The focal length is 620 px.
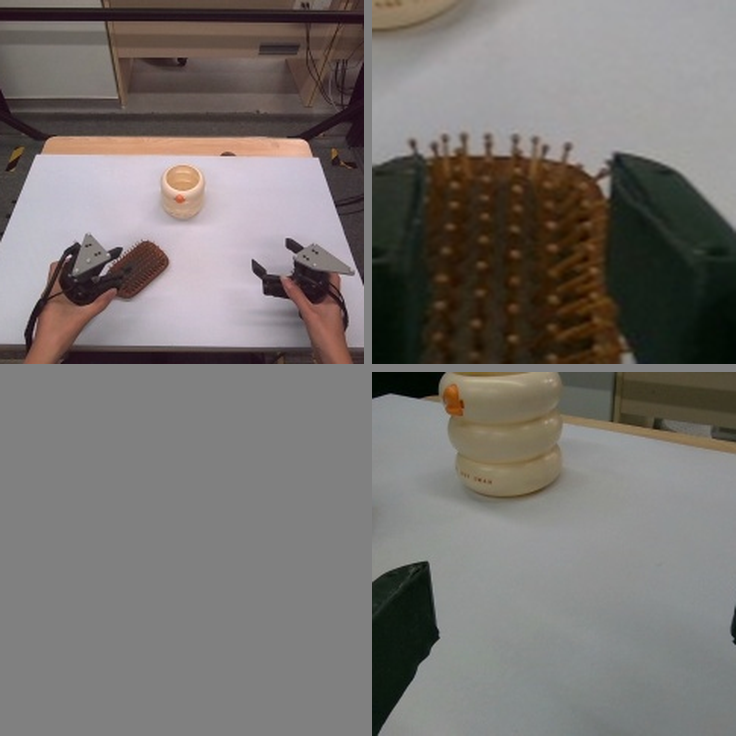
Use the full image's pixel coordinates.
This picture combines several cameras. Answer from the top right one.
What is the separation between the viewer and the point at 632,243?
0.309 ft

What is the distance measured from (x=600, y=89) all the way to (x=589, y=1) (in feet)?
0.20

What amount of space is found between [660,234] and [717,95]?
0.20 meters

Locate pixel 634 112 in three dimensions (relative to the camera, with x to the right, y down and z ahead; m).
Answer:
(0.033, -0.030, 0.269)

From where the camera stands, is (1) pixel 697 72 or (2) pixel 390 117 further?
(1) pixel 697 72

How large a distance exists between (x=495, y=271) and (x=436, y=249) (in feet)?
0.06

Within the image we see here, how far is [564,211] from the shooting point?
0.20 m

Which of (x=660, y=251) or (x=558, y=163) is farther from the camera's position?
(x=558, y=163)

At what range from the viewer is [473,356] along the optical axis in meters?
0.16

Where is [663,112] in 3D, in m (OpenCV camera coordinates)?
(0.045, -0.029, 0.270)

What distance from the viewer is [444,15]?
30.1 centimetres

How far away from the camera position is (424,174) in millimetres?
101

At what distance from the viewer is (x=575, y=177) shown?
209mm

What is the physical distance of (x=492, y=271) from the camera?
0.18 m

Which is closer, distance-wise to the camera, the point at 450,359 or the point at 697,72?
the point at 450,359

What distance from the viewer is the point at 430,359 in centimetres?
16.1
